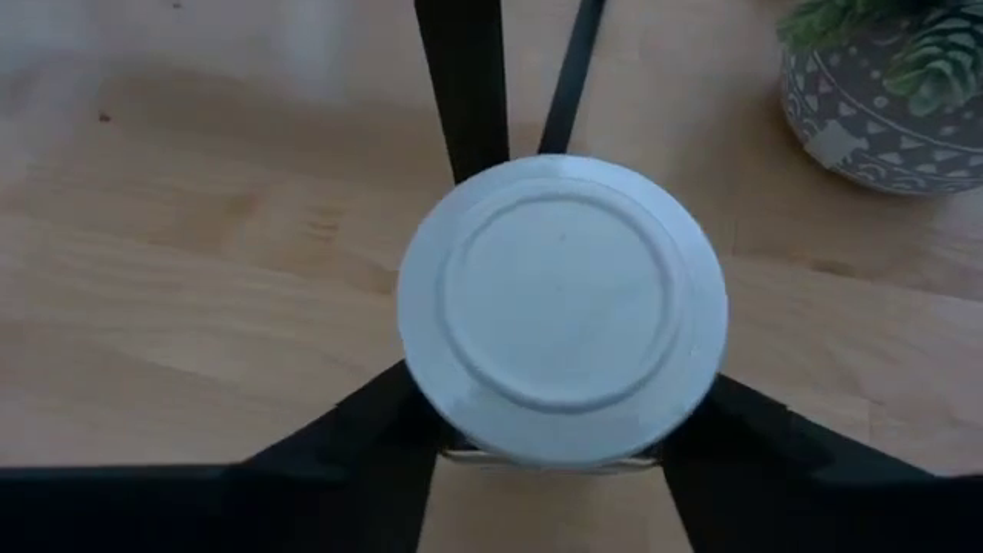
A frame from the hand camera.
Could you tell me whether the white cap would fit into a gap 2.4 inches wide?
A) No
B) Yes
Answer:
B) Yes
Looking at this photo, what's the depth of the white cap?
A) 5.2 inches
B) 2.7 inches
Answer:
B) 2.7 inches
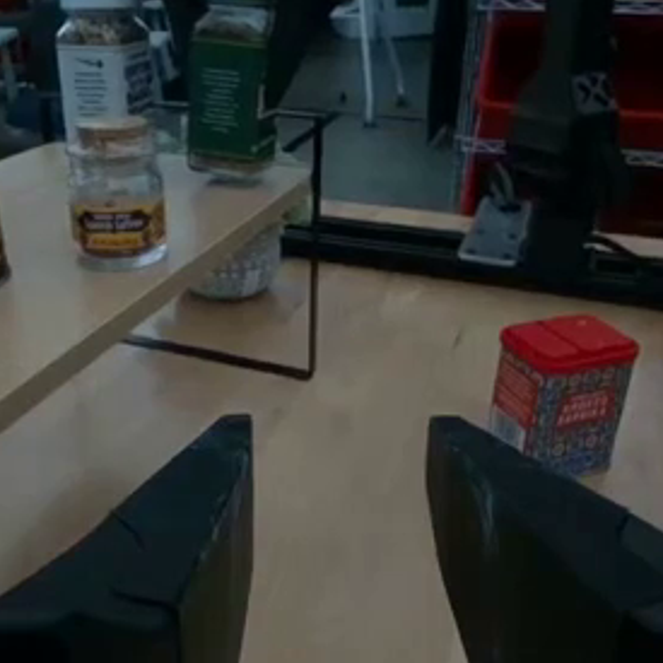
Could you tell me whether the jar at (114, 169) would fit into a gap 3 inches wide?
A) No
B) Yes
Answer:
B) Yes
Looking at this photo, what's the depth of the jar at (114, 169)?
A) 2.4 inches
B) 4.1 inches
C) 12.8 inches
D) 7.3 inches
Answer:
C) 12.8 inches
